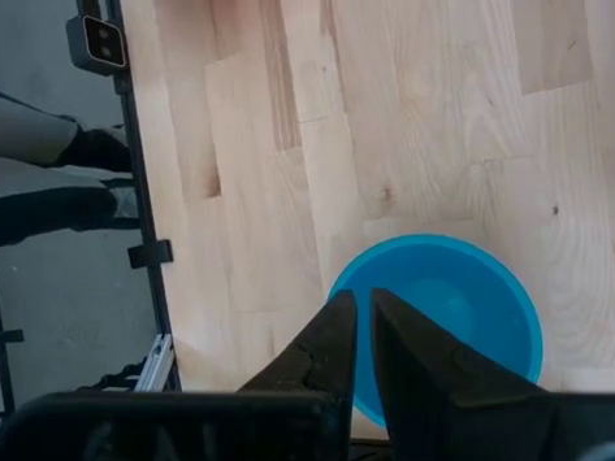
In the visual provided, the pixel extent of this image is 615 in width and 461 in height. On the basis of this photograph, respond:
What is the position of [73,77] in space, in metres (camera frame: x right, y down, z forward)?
(-0.786, -0.516, 1.422)

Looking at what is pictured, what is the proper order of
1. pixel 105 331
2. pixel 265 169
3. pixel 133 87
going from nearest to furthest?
pixel 265 169, pixel 133 87, pixel 105 331

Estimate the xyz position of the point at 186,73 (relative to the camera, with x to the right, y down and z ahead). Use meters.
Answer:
(-0.124, -0.161, 0.433)

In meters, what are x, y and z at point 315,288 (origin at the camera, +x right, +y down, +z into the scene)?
(0.008, 0.055, 0.395)

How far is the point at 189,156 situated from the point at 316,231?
161 millimetres

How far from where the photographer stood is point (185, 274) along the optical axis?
1.483 feet

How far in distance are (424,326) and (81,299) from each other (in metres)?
1.612

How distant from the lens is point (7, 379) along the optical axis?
1.619m

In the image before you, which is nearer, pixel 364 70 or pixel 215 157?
pixel 364 70

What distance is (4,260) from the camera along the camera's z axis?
1.585m

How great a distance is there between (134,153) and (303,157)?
0.663 ft

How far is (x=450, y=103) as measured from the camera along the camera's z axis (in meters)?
0.339

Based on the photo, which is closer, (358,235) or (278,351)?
(358,235)

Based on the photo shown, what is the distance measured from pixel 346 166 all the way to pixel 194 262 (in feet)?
0.633

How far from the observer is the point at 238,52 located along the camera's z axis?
0.409m

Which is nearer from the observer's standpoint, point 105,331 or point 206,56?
point 206,56

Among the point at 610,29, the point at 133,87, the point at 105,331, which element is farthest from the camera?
the point at 105,331

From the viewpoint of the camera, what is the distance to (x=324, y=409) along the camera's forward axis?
1.36 inches

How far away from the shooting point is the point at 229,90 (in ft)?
1.364

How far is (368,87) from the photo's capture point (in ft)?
1.192

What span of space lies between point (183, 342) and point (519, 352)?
0.333m

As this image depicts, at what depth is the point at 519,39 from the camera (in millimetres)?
317

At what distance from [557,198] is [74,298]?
155.0 cm
